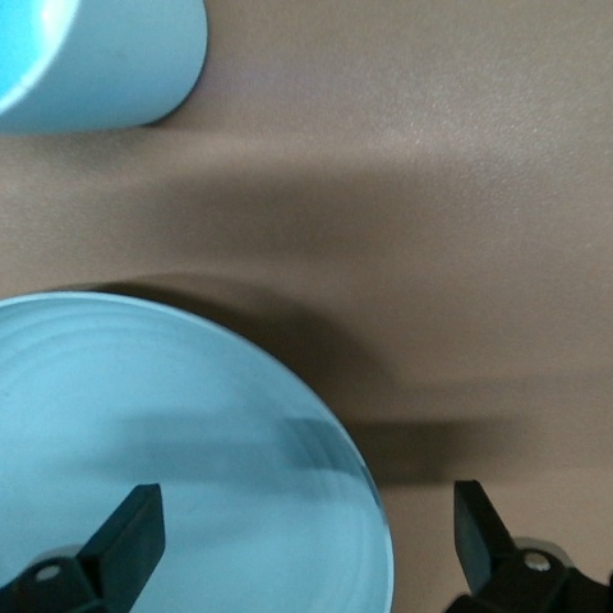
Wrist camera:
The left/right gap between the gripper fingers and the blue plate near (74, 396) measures 9 cm to the left.
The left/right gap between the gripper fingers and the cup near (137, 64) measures 4 cm to the left.
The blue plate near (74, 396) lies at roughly 19 cm from the camera.
